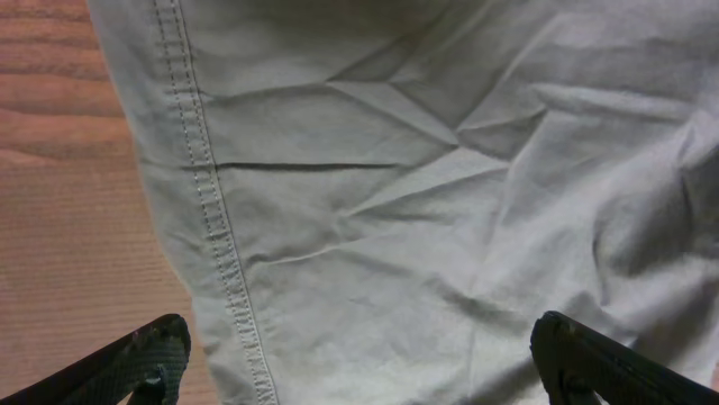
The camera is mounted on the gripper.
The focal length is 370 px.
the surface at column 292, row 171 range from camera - 178 mm.
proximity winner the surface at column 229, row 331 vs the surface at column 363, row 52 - The surface at column 363, row 52.
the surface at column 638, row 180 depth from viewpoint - 200 mm.
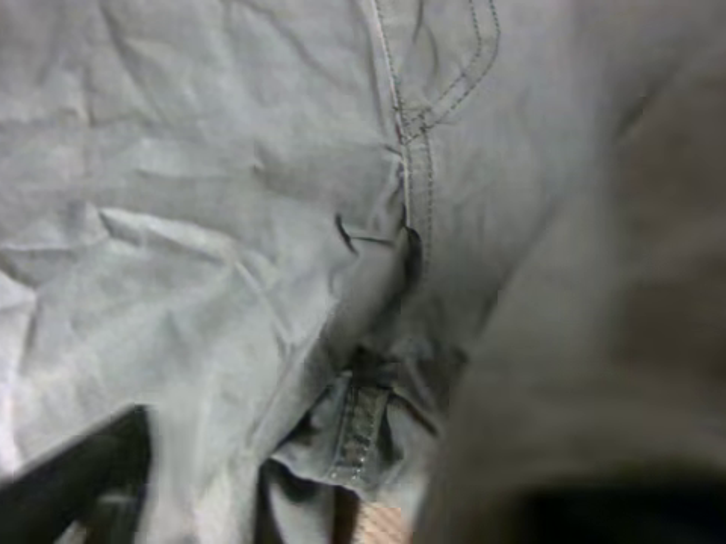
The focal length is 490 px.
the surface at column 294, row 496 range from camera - 172 mm.
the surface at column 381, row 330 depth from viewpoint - 184 mm.
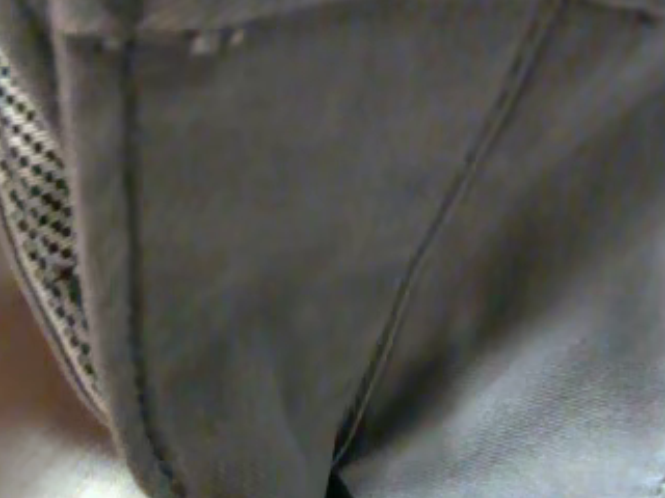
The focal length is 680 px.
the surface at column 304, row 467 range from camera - 91 mm.
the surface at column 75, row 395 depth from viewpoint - 87 mm.
